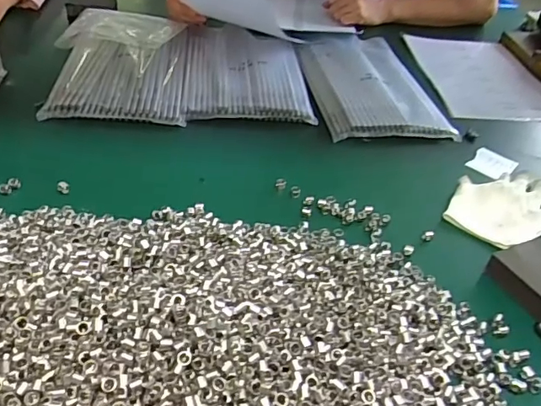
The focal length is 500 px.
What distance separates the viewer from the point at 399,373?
0.395m

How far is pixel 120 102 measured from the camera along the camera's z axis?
0.678 metres

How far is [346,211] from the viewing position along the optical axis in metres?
0.565

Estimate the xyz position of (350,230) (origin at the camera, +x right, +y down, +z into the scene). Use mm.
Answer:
(88, 30, 551)

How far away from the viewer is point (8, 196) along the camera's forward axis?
535mm

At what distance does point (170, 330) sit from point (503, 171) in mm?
487

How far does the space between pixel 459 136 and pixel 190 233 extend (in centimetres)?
44.6

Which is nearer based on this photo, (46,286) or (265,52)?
(46,286)

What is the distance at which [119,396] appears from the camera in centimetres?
35.0

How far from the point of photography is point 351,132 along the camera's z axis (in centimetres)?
69.4

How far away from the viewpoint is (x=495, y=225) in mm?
573

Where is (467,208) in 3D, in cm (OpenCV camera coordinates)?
(23.0, 0.6, 58.7)

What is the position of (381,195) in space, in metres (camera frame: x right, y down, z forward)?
(0.130, -0.008, 0.590)

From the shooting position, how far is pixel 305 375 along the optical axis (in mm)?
382

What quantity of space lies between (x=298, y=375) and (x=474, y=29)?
1.009m

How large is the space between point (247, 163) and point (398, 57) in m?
0.444

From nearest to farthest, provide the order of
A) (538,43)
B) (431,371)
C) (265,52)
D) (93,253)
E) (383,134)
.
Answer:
1. (431,371)
2. (93,253)
3. (383,134)
4. (265,52)
5. (538,43)

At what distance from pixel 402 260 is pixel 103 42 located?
1.936 feet

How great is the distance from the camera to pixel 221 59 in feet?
2.662

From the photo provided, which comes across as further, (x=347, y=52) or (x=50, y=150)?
(x=347, y=52)

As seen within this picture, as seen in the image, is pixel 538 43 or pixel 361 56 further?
pixel 538 43

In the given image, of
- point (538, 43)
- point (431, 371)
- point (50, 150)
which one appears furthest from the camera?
point (538, 43)

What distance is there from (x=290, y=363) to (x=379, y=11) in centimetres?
84.8
